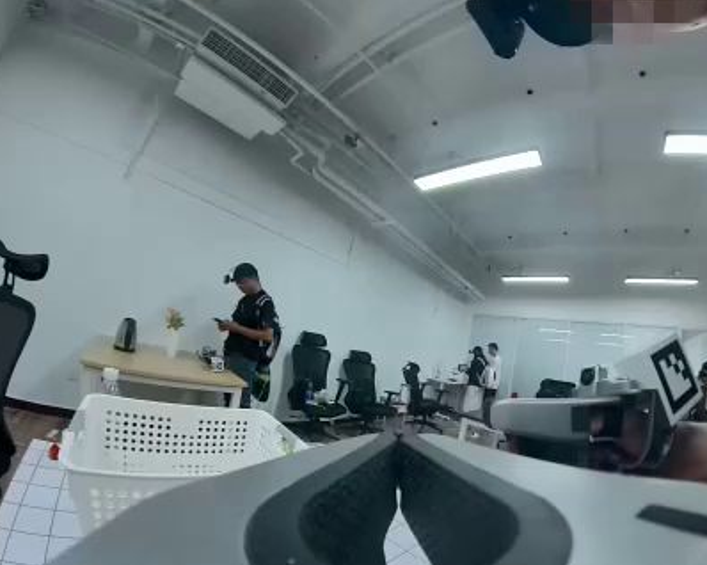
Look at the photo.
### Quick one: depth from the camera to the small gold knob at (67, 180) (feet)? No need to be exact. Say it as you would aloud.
not in frame

